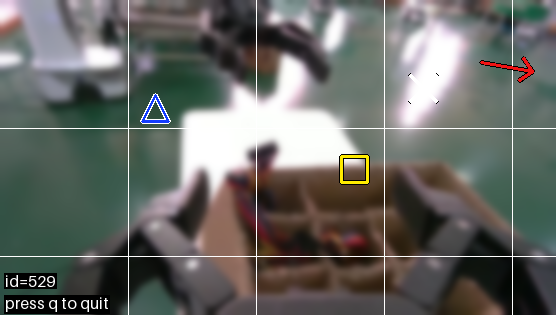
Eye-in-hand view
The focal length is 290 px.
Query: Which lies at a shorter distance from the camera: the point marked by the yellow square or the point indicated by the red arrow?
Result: The point marked by the yellow square
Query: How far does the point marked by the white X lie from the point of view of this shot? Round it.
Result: Roughly 3.3 meters
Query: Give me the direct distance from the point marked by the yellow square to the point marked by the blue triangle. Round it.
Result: Roughly 2.1 meters
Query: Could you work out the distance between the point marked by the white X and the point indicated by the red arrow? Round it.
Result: Roughly 2.5 meters
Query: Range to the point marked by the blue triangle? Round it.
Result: Roughly 2.3 meters
